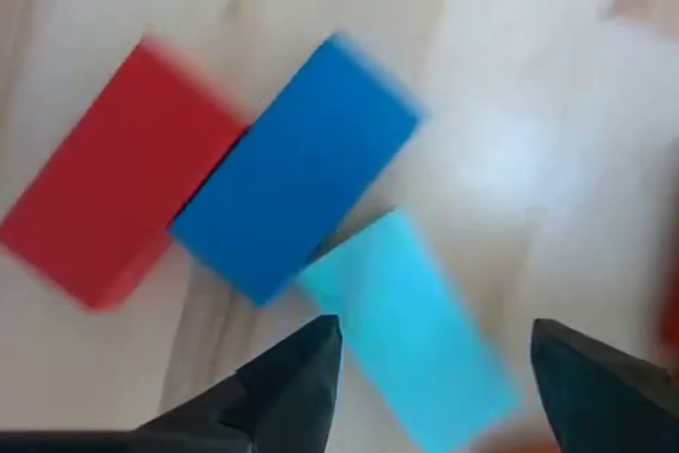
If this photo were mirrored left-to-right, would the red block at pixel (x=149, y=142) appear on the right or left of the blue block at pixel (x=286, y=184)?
Right
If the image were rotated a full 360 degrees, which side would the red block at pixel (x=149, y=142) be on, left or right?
Left
